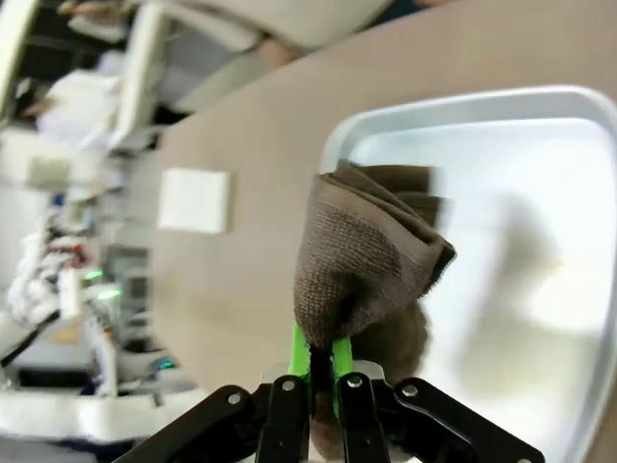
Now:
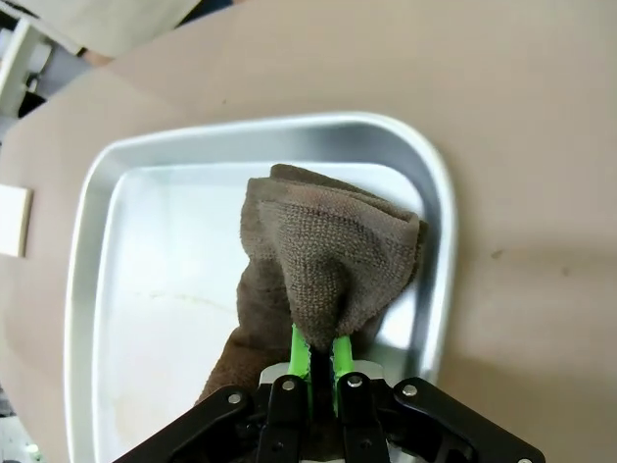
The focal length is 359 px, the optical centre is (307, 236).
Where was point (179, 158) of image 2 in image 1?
[430, 120]
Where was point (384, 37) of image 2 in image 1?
[562, 34]
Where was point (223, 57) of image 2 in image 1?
[444, 47]
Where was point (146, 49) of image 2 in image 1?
[355, 43]
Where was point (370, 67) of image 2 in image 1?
[559, 53]
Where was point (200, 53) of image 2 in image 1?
[419, 45]
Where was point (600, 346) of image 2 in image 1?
out of view
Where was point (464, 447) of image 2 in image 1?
on the gripper
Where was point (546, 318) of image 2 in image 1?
out of view
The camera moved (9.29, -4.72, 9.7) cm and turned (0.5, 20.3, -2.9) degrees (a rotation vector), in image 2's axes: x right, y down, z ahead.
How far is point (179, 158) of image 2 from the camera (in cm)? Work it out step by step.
Match in image 1: (430, 120)
Lens distortion: too large to triangulate
Estimated depth: about 23.2 cm
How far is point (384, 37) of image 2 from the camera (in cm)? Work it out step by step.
Match in image 1: (562, 34)
Lens distortion: too large to triangulate
Estimated depth: about 17.6 cm
